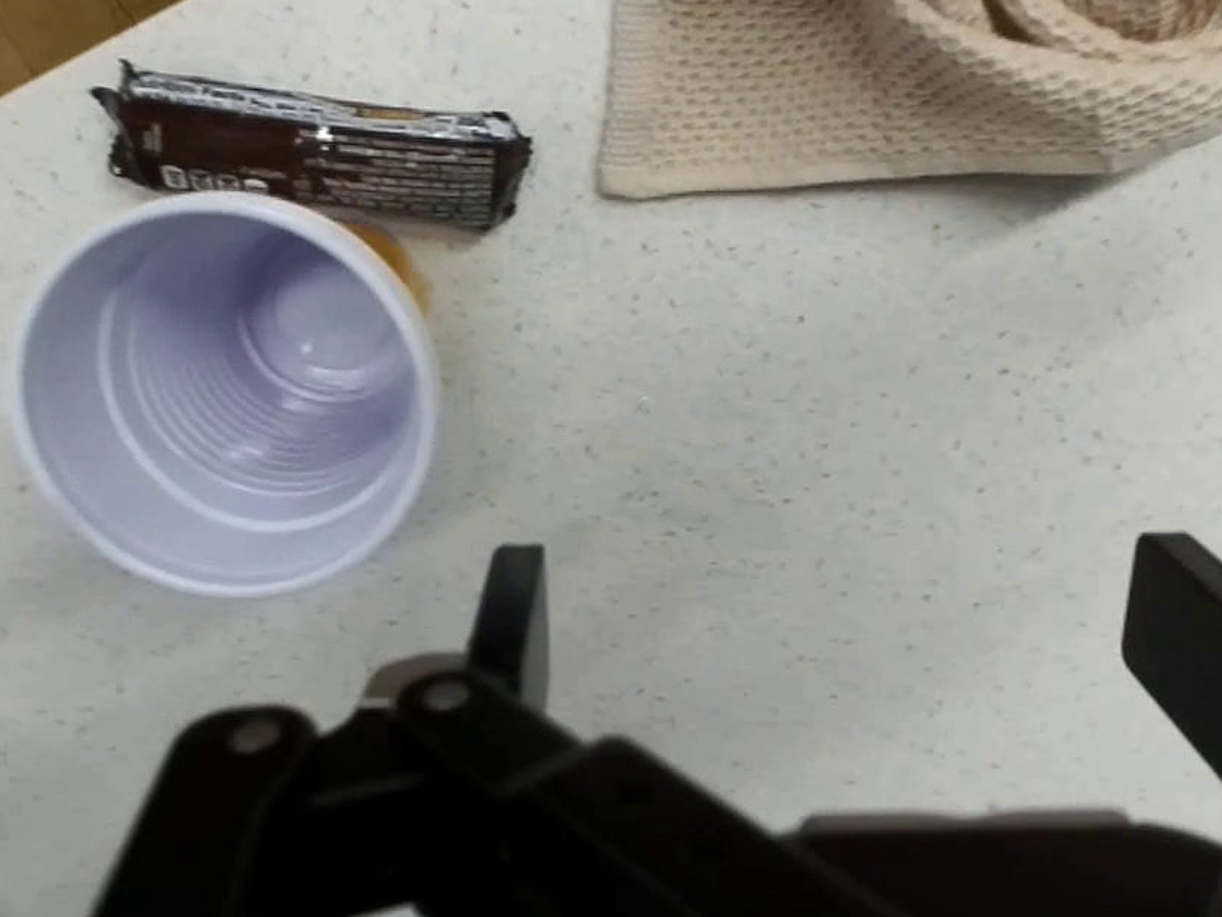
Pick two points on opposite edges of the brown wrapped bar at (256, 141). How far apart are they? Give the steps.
Real span ~ 12.3 cm
Opposite edges: (113, 122), (523, 177)
Span in pixels = sqrt((523 - 113)**2 + (177 - 122)**2) = 414 px
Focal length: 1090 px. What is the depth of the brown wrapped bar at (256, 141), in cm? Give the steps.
Depth = focal length * real span / span in pixels = 1090 * 12.3 / 414 = 32.4 cm
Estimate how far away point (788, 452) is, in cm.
39.4
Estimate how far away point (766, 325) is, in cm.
37.8
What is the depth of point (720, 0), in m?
0.337
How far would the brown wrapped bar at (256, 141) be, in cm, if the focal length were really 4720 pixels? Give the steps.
Depth = focal length * real span / span in pixels = 4720 * 12.3 / 414 = 140.2 cm
